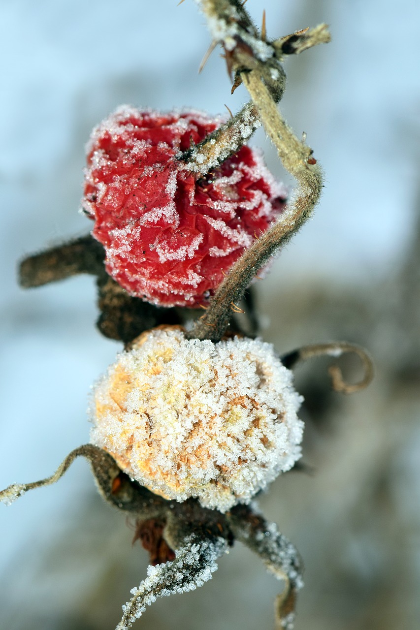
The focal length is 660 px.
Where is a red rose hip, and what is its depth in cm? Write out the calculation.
Pixel: (173, 206)
Opposite edges: (101, 123), (228, 270)
Size in pixels = √((228 - 101)² + (270 - 123)²) = 194 px
Actual size ≈ 2.0 cm
Depth = focal length × actual size / size in pixels = 660 × 2.0 / 194 = 6.8 cm
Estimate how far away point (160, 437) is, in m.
0.064
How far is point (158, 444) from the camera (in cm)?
6.4
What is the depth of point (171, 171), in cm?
6.7
